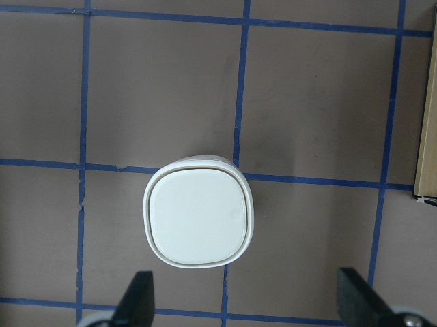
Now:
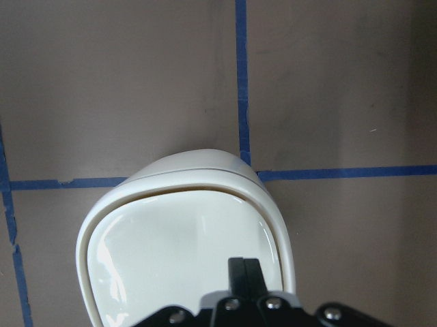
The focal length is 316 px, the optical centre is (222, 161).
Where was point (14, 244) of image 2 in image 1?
[81, 205]
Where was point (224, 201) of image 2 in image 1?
[222, 176]
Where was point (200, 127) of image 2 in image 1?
[210, 142]
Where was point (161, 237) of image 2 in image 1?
[189, 191]
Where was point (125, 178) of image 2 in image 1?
[159, 169]
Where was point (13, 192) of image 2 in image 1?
[86, 170]
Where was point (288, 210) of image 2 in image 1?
[259, 199]
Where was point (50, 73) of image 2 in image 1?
[123, 100]
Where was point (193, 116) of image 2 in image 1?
[206, 134]
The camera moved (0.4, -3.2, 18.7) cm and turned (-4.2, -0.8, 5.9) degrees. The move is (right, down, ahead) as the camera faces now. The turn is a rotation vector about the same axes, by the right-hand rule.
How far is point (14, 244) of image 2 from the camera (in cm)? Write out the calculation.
In image 1: (81, 205)
Lens distortion: small
Corrected for the turn = (81, 205) rotated by (4.2, 0.8, -5.9) degrees = (91, 195)
Parallax in x = 91 - 14 = 77 px
Pixels from centre = 91 - 222 = -131 px
Depth = (focal length * move right - pixels from centre * move ahead) / parallax = (316 * 0.4 - (-131) * 18.7) / 77 = (126.4 - (-2449.7)) / 77 = 2576.1 / 77 = 33.5 cm
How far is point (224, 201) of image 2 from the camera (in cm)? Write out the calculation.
In image 1: (222, 176)
Lens distortion: small
Corrected for the turn = (222, 176) rotated by (4.2, 0.8, -5.9) degrees = (227, 153)
Parallax in y = 153 - 201 = -48 px
Pixels from centre = 153 - 161 = -8 px
Depth = (focal length * move down - pixels from centre * move ahead) / parallax = (316 * (-3.2) - (-8) * 18.7) / (-48) = (-1011.2 - (-149.6)) / (-48) = -861.6 / (-48) = 17.9 cm
